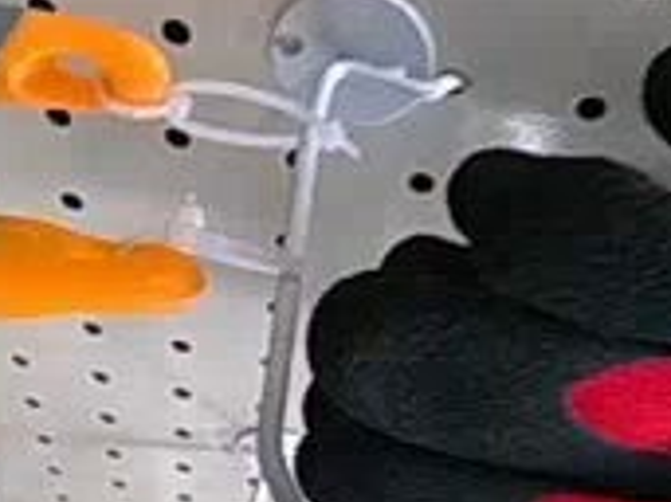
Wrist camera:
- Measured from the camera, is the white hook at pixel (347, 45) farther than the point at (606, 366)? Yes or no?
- yes
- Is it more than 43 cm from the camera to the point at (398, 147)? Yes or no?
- no
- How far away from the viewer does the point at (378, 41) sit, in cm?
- Roughly 17.6 cm.
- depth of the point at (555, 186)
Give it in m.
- I'd estimate 0.073 m.
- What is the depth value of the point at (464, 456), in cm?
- 8.7 cm from the camera.
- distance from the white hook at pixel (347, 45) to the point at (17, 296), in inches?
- Around 3.5 in.
